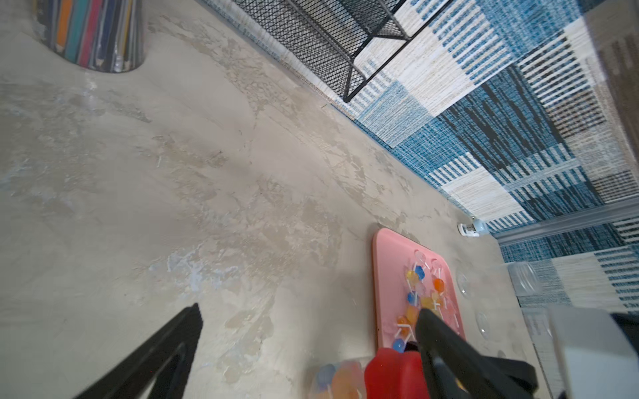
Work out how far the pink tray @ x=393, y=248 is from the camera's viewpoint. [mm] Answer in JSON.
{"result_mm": 383}
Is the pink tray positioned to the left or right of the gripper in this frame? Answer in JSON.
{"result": "right"}
